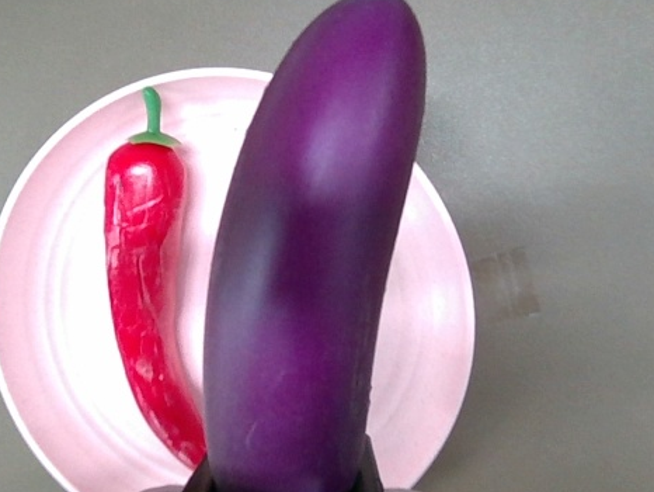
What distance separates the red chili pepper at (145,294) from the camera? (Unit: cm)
21.8
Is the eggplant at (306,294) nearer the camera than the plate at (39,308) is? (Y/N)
Y
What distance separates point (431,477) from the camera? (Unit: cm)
23.8
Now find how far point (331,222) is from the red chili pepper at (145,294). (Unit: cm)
14.8
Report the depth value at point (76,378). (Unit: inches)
9.4
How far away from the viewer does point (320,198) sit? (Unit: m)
0.091
